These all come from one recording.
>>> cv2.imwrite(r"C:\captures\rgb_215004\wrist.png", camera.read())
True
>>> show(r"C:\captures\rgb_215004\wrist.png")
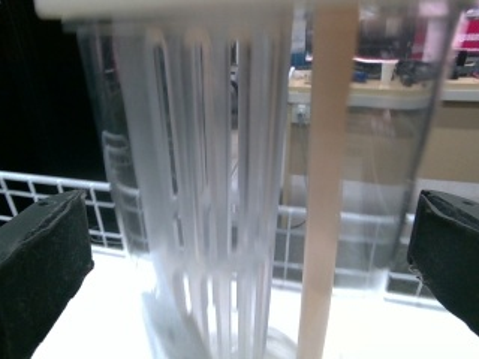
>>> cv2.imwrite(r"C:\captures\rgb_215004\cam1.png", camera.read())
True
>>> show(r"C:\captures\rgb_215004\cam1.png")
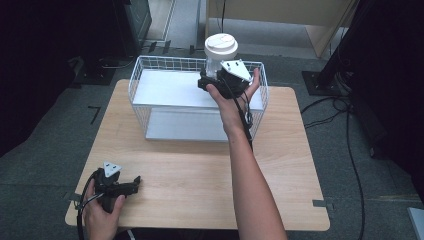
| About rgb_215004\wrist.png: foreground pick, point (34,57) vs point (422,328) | point (422,328) |
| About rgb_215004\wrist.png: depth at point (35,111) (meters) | 1.10 |
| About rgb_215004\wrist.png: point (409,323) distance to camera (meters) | 0.20 |
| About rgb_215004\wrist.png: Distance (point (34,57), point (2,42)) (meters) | 0.10 |
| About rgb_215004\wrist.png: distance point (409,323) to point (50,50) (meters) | 1.25 |
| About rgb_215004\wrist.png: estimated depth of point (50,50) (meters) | 1.06 |
